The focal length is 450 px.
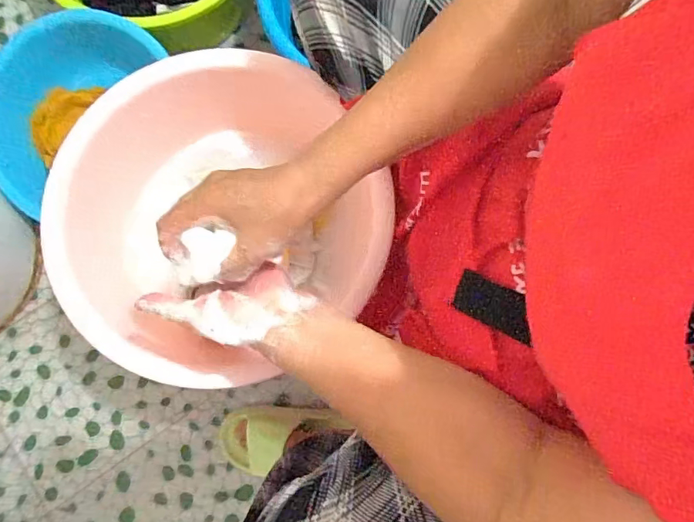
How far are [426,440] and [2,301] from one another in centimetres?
82.8

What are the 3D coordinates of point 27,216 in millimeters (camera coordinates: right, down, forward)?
(-532, -74, 756)

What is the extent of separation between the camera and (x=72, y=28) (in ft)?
2.36

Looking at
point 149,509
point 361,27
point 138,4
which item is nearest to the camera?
point 361,27

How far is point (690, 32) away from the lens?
0.571 feet

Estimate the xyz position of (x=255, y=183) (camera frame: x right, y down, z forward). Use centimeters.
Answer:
(-6.7, -5.7, 33.4)

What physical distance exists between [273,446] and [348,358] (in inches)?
16.52

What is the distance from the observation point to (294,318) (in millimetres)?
359

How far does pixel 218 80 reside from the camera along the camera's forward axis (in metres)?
0.55

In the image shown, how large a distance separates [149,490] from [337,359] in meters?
0.59

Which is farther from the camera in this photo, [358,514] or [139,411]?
[139,411]

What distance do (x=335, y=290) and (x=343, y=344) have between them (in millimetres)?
270

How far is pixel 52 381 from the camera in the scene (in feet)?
2.50

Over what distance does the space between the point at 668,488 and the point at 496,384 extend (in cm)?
16.5

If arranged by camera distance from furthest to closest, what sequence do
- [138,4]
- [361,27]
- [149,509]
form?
1. [138,4]
2. [149,509]
3. [361,27]

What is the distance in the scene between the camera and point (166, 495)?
73.2 centimetres

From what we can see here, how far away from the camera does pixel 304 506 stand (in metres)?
0.32

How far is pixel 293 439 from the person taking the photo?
2.067 feet

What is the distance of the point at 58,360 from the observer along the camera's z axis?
2.529ft

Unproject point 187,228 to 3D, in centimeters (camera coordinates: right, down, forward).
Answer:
(-11.8, -2.4, 33.7)

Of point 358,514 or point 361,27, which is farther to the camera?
point 361,27

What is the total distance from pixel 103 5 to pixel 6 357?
25.67 inches
